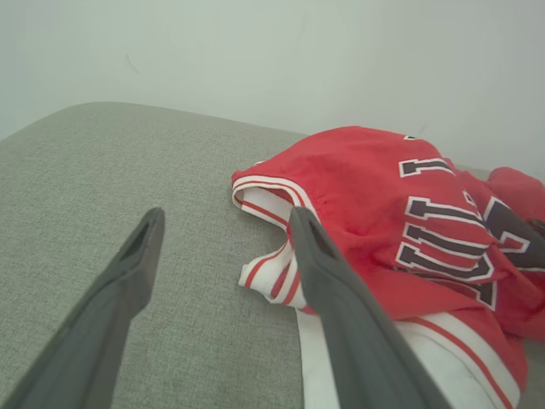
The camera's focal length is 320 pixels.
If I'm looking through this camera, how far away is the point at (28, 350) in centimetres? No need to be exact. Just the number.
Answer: 15
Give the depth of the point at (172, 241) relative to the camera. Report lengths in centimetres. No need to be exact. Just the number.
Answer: 23
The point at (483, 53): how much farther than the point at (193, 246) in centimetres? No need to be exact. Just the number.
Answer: 34
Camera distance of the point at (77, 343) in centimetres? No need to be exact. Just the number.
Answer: 6
